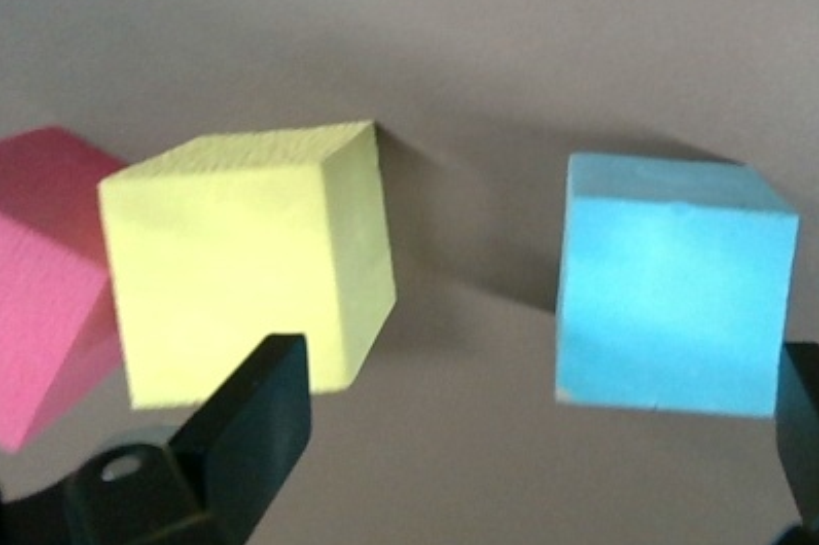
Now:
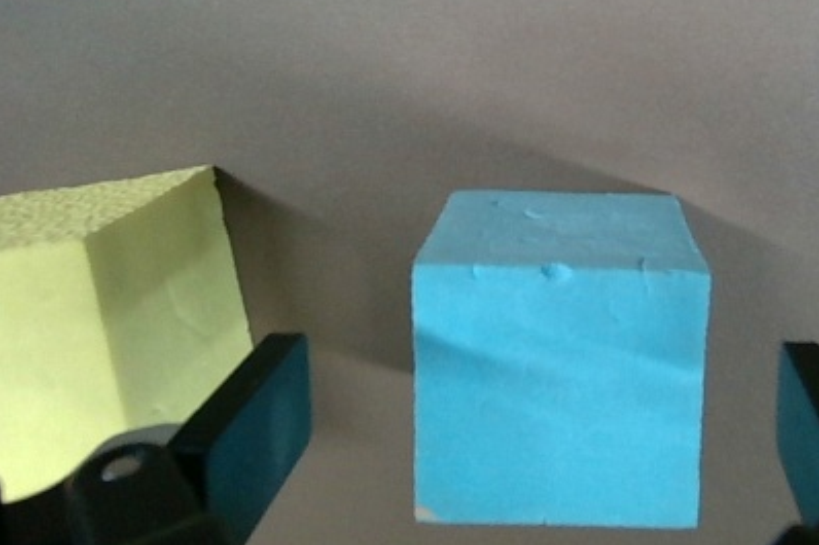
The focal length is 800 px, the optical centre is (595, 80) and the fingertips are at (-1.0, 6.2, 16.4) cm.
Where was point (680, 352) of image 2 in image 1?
[770, 278]
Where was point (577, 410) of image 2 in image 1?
[688, 317]
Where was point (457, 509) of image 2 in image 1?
[590, 391]
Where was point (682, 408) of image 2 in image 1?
[769, 320]
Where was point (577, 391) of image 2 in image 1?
[690, 303]
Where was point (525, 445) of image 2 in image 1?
[647, 342]
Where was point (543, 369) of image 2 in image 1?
[665, 284]
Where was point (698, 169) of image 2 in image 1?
[768, 147]
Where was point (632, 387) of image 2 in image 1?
[731, 302]
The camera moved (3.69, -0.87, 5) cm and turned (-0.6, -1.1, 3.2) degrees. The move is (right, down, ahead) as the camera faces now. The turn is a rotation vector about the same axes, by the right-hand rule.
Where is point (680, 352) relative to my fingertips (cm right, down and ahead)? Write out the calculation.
In image 1: (770, 278)
Lens distortion: small
Without the rotation = (770, 278) rotated by (0.6, 1.1, -3.2) degrees = (796, 259)
Shift in x = 796 - 680 = 116 px
Pixels from centre = 796 - 595 = 201 px
Depth = (focal length · move right - pixels from centre · move ahead) / shift = (800 · 3.69 - 201 · 5) / 116 = (2952 - 1005) / 116 = 1947 / 116 = 16.8 cm
Right of the camera = (x - centre x) · depth / focal length = (680 - 595) · 16.8 / 800 = 1.8 cm
Down from the camera = (y - centre y) · depth / focal length = (352 - 80) · 16.8 / 800 = 5.7 cm
Offset = (right, down, depth) - fingertips = (1.8, 5.7, 16.8) - (-1.0, 6.2, 16.4) = (2.8, -0.5, 0.4) cm
Between the fingers? maybe
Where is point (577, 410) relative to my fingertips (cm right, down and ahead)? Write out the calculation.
In image 1: (688, 317)
Lens distortion: small
Without the rotation = (688, 317) rotated by (0.6, 1.1, -3.2) degrees = (716, 303)
Shift in x = 716 - 577 = 139 px
Pixels from centre = 716 - 595 = 121 px
Depth = (focal length · move right - pixels from centre · move ahead) / shift = (800 · 3.69 - 121 · 5) / 139 = (2952 - 605) / 139 = 2347 / 139 = 16.9 cm
Right of the camera = (x - centre x) · depth / focal length = (577 - 595) · 16.9 / 800 = -0.4 cm
Down from the camera = (y - centre y) · depth / focal length = (410 - 80) · 16.9 / 800 = 7.0 cm
Offset = (right, down, depth) - fingertips = (-0.4, 7.0, 16.9) - (-1.0, 6.2, 16.4) = (0.6, 0.8, 0.5) cm
Between the fingers? yes
